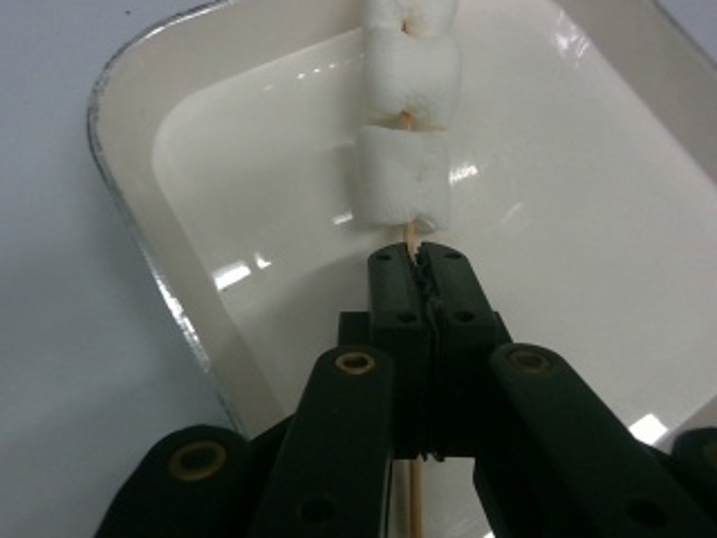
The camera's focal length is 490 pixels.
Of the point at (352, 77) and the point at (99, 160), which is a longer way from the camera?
the point at (352, 77)
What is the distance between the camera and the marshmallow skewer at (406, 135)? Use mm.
93 mm
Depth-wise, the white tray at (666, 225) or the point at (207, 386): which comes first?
the point at (207, 386)
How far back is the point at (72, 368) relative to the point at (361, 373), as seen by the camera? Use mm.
37 mm
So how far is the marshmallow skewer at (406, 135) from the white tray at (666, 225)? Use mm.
86 mm
